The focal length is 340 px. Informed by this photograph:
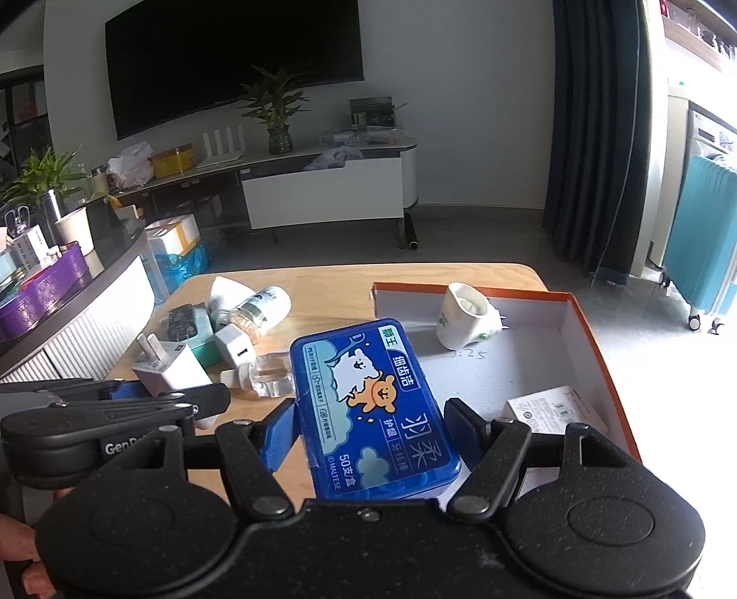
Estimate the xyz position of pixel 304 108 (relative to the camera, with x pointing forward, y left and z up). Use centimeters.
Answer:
(125.3, 29.4, 93.4)

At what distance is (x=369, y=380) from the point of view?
0.131m

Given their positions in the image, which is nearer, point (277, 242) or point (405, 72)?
point (405, 72)

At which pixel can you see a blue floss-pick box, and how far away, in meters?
(375,405), 0.124 meters

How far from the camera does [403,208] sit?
117.1 cm

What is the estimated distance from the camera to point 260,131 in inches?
50.55

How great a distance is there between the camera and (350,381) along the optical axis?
5.18 inches

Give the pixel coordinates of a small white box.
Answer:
(552, 408)

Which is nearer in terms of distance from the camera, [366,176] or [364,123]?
[366,176]

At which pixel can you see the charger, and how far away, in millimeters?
(170,368), 154 millimeters

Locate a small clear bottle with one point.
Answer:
[262,373]

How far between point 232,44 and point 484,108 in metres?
1.119

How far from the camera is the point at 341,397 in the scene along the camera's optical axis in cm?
12.7

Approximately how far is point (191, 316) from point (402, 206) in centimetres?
93.2

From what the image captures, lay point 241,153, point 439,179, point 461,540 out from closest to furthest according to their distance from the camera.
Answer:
point 461,540 < point 241,153 < point 439,179

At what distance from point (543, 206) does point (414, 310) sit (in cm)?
143.4

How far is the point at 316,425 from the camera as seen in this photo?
120 millimetres

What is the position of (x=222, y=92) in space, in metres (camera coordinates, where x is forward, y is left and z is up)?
(1.141, 0.654, 1.011)

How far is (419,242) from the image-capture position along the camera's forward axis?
4.466ft

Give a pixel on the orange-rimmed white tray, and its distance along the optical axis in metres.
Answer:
(551,345), 0.318 metres

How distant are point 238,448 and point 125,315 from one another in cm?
70.6

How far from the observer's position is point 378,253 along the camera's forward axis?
4.301 feet
